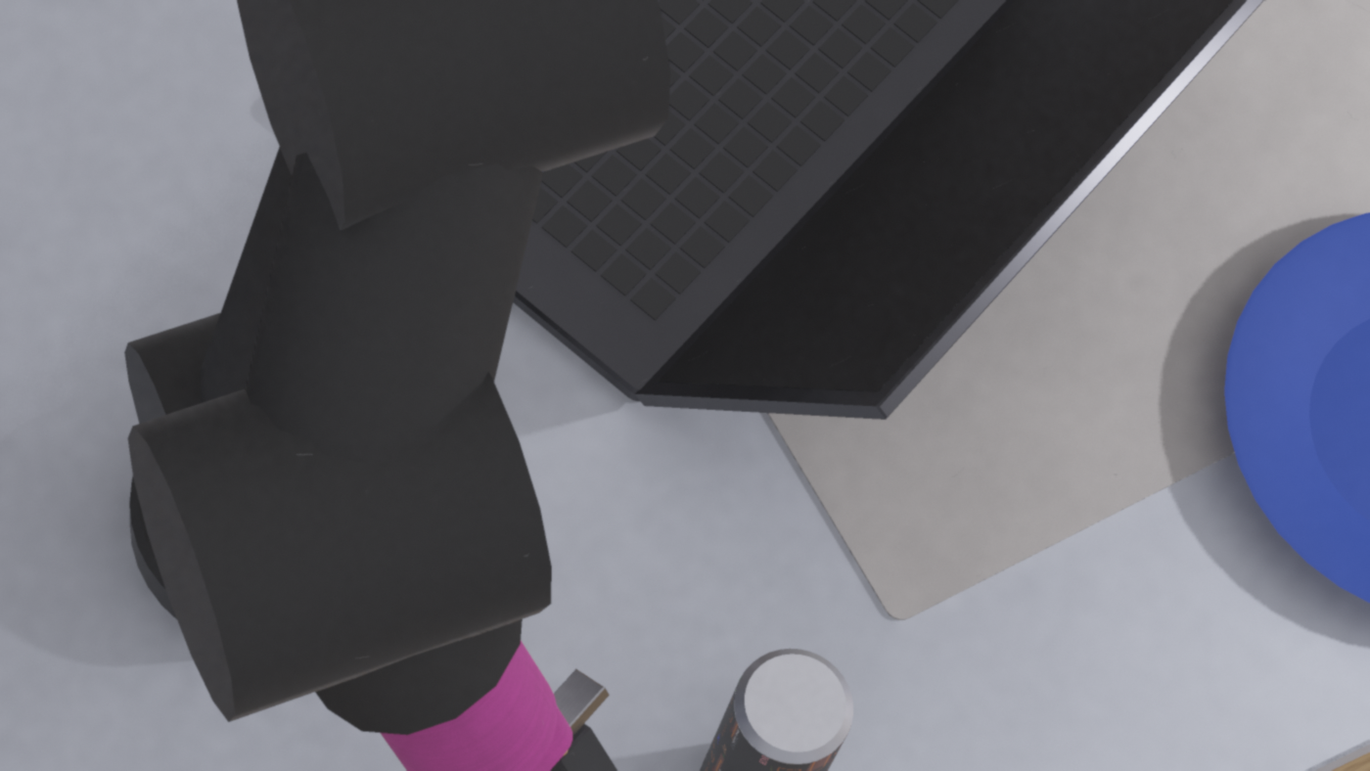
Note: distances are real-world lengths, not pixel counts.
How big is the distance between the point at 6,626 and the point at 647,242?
0.363m

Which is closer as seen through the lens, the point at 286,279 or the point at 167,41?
the point at 286,279

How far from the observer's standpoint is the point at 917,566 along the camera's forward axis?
191.5cm

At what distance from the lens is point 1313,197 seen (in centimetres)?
202.0

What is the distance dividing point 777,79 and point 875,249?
15.1 centimetres

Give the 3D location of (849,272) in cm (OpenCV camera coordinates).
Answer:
(7.8, -5.3, 187.8)

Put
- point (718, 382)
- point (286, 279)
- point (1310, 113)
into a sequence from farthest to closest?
point (1310, 113) > point (718, 382) > point (286, 279)

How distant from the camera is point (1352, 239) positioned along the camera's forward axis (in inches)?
78.42

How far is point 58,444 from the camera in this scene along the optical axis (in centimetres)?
188.6

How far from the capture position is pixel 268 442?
122.1 centimetres

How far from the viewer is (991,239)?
1810 mm

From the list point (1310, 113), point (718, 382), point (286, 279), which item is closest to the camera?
point (286, 279)

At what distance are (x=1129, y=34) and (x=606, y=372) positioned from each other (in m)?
0.299

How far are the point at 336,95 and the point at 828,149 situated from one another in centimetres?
83.6

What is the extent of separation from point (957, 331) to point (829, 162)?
0.237 meters

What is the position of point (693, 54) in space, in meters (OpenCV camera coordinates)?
(0.004, -0.166, 1.995)

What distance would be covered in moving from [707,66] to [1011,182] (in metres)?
0.213

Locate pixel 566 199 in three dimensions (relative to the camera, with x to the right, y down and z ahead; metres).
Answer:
(-0.058, -0.092, 1.956)

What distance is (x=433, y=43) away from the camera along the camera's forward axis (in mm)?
1175

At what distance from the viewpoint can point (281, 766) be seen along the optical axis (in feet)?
6.033

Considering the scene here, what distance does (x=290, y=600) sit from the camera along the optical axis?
1211 mm

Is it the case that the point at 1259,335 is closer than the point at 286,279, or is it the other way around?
the point at 286,279

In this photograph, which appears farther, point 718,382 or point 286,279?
point 718,382
